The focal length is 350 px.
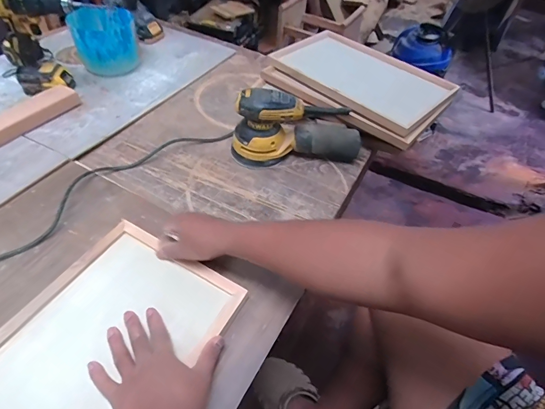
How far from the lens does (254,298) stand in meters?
0.519

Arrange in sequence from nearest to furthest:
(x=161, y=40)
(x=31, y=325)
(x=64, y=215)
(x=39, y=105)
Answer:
(x=31, y=325)
(x=64, y=215)
(x=39, y=105)
(x=161, y=40)

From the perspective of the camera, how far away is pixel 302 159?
0.739 metres

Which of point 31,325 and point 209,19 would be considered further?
point 209,19

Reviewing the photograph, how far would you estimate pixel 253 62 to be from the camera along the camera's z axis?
1.019m

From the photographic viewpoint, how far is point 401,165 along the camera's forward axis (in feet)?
7.065

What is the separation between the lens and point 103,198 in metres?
0.618

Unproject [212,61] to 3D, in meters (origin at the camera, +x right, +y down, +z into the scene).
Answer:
(-0.174, -0.412, 1.003)

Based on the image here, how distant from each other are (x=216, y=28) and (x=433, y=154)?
62.67 inches

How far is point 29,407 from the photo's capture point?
44.6 centimetres

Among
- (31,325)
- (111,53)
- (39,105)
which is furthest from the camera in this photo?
(111,53)

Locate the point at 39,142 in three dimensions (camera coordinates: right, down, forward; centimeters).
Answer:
(-47.0, -12.6, 70.0)

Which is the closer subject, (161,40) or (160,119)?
(160,119)

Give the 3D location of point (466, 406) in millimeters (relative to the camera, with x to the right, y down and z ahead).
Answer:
(245, 255, 438)

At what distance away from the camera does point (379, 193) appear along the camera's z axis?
2100mm

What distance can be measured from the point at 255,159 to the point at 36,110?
47.6 centimetres

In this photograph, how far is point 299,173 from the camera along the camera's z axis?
0.714 m

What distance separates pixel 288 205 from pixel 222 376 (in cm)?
31.5

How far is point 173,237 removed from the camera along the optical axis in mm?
515

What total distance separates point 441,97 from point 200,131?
0.585m

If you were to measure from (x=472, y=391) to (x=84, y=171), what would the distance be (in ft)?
2.364

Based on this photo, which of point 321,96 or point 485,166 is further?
point 485,166

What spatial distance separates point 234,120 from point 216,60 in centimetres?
30.1
